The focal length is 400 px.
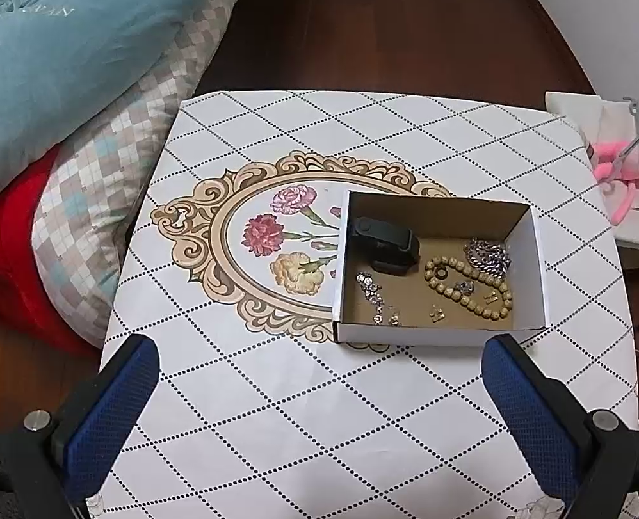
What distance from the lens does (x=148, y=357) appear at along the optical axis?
0.104 meters

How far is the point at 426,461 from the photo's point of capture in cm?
30.7

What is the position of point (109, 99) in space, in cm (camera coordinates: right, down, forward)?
(-28.9, -21.3, 45.0)

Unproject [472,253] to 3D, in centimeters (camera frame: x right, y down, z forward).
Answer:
(15.7, -0.4, 38.2)

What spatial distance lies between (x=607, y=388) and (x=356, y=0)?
5.088 ft

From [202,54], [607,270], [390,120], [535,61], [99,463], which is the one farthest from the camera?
[535,61]

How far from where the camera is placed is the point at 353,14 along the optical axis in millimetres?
1272

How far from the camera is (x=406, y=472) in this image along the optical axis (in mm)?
304

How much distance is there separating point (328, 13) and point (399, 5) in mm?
299

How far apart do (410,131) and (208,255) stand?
0.280 metres

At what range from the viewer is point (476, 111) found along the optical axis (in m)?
0.467

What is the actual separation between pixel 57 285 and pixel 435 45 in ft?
4.350

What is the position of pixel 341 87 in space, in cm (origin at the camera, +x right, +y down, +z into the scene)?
(6.8, -51.7, 110.4)

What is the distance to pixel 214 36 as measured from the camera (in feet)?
2.019

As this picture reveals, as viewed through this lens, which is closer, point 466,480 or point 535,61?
point 466,480

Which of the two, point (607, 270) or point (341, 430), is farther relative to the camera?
point (607, 270)

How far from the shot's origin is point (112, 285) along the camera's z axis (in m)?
0.422

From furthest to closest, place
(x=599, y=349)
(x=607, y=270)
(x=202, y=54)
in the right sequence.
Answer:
(x=202, y=54) > (x=607, y=270) > (x=599, y=349)

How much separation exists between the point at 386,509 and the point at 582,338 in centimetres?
25.7

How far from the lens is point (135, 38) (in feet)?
1.411

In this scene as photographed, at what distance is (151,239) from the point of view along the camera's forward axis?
0.408 m

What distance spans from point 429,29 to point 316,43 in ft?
1.413

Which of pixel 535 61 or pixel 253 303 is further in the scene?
pixel 535 61
